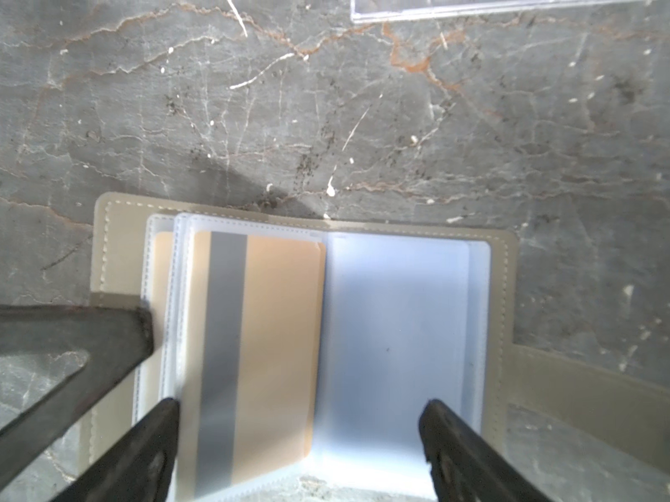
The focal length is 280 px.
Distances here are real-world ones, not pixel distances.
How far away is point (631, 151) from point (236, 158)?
0.158 m

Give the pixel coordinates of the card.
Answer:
(280,339)

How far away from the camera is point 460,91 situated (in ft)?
0.402

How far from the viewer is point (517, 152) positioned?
12.1 centimetres

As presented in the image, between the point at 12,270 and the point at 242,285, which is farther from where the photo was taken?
the point at 12,270

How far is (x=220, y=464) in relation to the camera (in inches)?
3.39

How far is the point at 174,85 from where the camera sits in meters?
0.129

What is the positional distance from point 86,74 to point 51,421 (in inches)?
5.97

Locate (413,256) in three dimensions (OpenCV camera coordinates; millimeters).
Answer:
(32, 2, 121)

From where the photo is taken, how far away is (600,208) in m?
0.120

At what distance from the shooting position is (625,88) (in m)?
0.120

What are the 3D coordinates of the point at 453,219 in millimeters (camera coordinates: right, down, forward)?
(48, -12, 122)

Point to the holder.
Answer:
(115, 243)

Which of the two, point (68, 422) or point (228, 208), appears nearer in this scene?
point (68, 422)

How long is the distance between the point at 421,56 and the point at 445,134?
1.28 inches

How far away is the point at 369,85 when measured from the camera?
0.408 feet

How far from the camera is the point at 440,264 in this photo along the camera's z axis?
120mm

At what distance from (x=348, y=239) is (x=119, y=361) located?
8.9cm

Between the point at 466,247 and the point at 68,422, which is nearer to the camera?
the point at 68,422
